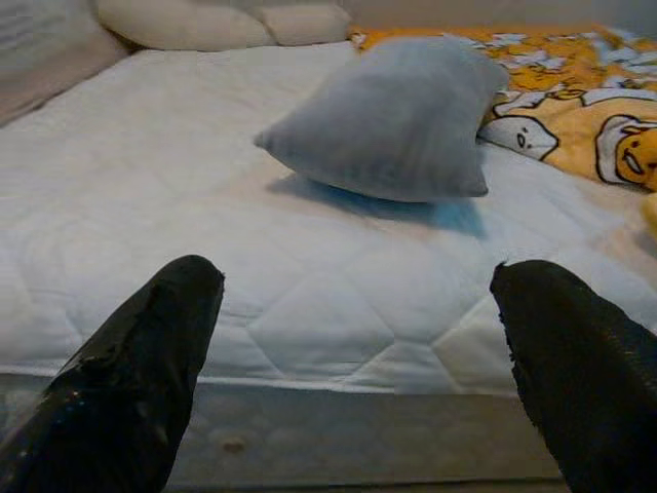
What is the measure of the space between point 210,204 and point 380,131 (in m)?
0.24

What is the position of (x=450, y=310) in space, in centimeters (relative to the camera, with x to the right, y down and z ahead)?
(12.3, 6.8, 42.3)

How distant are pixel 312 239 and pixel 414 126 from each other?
166mm

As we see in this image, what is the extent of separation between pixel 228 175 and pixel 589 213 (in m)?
0.48

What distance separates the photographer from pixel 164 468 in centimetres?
6.6

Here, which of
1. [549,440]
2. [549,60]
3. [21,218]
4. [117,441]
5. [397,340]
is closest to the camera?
[117,441]

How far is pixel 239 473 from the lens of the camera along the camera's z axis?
53.0cm

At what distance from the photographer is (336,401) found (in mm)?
441

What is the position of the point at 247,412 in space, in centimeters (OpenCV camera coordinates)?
(-8.8, 18.4, 45.5)

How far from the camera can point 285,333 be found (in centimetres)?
41.6

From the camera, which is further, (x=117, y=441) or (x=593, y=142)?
(x=593, y=142)

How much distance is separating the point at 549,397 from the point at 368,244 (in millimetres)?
392

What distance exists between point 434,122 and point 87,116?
717mm

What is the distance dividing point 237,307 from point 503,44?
3.696ft

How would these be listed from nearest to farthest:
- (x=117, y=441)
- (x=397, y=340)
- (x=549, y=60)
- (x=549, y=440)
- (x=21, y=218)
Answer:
(x=117, y=441) → (x=549, y=440) → (x=397, y=340) → (x=21, y=218) → (x=549, y=60)

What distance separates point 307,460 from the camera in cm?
51.6

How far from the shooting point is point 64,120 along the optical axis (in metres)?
0.82

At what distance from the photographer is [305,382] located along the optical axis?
1.371 feet

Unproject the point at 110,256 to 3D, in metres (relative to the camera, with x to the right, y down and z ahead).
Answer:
(-0.243, 0.015, 0.464)

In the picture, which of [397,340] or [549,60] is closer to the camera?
[397,340]

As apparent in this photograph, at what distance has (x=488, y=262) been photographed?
451 mm

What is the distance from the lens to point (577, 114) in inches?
24.12

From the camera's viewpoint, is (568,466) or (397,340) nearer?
(568,466)
